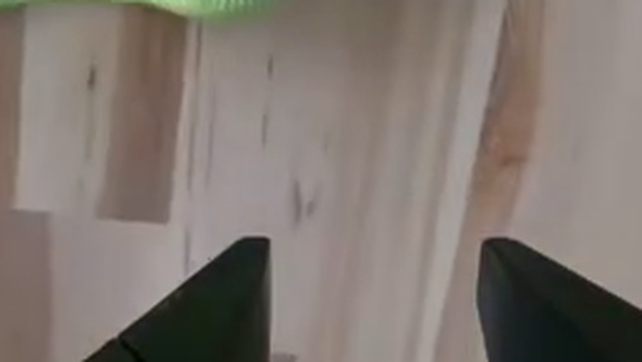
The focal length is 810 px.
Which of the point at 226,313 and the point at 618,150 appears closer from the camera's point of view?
the point at 226,313

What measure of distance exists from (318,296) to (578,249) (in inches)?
3.29

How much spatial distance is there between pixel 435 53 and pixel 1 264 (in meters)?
0.141

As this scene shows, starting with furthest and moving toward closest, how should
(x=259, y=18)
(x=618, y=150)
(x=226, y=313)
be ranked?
1. (x=618, y=150)
2. (x=259, y=18)
3. (x=226, y=313)

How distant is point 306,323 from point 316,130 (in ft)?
0.205

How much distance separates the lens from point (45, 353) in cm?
24.6

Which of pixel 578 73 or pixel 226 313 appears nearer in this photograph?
pixel 226 313

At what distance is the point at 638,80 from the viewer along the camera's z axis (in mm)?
240

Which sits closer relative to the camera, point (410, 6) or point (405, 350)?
point (410, 6)

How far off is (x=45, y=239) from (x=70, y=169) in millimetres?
23

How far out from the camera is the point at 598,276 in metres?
0.260

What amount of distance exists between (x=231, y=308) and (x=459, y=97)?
0.543 feet

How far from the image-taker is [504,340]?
9.7 centimetres

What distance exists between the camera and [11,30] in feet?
0.706

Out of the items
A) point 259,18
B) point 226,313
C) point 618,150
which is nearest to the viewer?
point 226,313

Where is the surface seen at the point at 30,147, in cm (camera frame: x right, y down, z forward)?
(-8.2, -1.0, 22.6)

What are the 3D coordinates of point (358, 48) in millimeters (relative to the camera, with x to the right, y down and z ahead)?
(10, -38, 227)

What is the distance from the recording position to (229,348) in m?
0.075

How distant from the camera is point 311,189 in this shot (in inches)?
9.42

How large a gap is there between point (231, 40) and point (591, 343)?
0.165m

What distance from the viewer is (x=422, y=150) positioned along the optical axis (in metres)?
0.239

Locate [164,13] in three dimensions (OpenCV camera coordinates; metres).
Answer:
(-0.043, -0.046, 0.218)

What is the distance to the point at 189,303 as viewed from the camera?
83 millimetres
